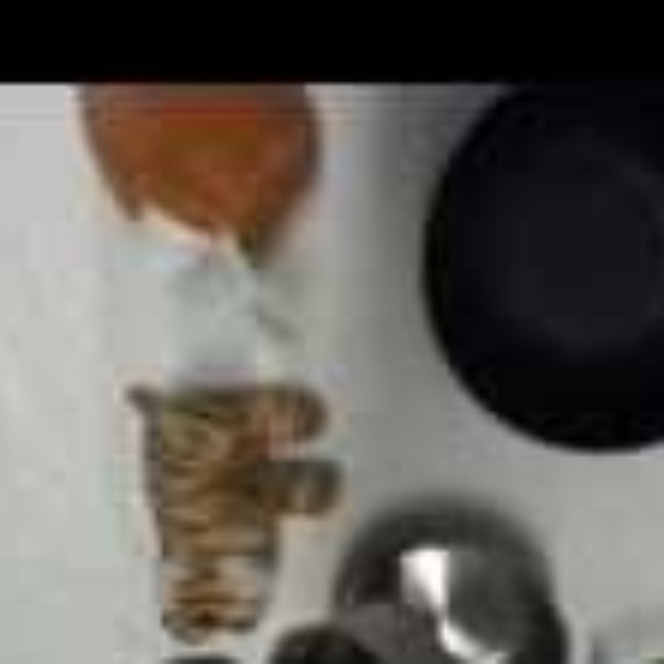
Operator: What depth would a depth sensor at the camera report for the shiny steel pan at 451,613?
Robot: 40.6 cm.
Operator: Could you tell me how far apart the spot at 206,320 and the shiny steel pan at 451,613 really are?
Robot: 21.7 cm.
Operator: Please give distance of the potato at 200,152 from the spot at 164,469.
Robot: 14.5 cm.
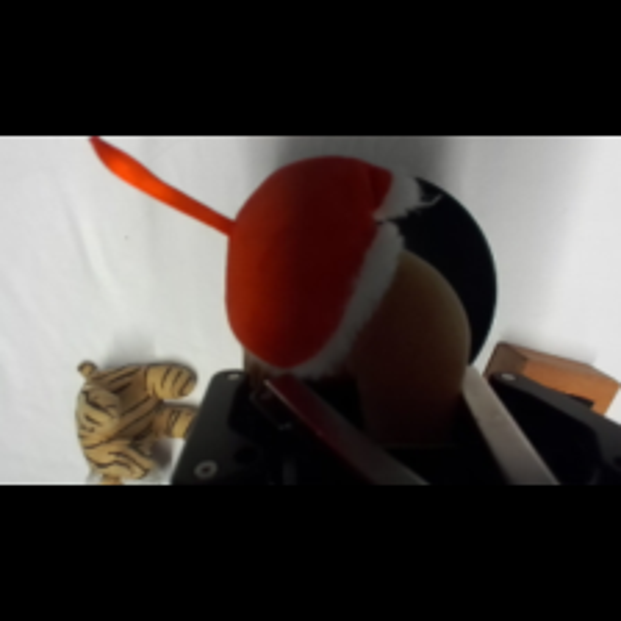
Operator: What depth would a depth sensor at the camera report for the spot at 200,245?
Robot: 27.1 cm.
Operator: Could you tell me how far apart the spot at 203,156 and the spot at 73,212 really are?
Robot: 11.3 cm.
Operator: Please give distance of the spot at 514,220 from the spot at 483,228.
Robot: 2.5 cm.
